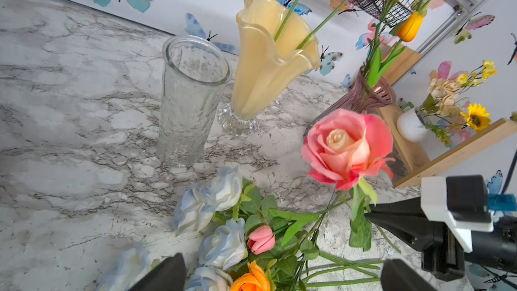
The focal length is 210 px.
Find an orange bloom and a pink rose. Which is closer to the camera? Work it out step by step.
Orange bloom: at (251, 288), depth ≈ 26.2 cm
Pink rose: at (348, 141), depth ≈ 17.2 cm
Comparison: 17.2 < 26.2
Answer: pink rose
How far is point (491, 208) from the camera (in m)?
0.16
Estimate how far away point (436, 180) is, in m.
0.18
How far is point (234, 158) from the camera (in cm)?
43.6
